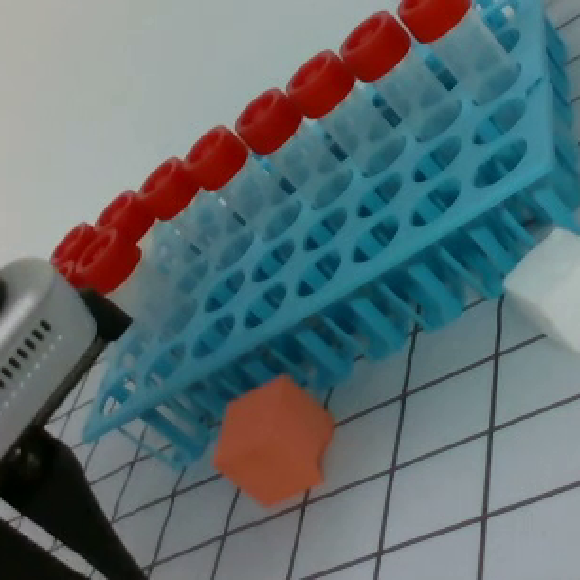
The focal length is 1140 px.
In the real world, how wide is the orange cube at pixel column 273, row 438?

About 5.1 cm across.

Report the depth value at the rack at pixel column 374, row 245.

Depth: 46.9 cm.

How far away does the orange cube at pixel column 273, row 438 sit from the point where this was shot?

44.1 cm or so.

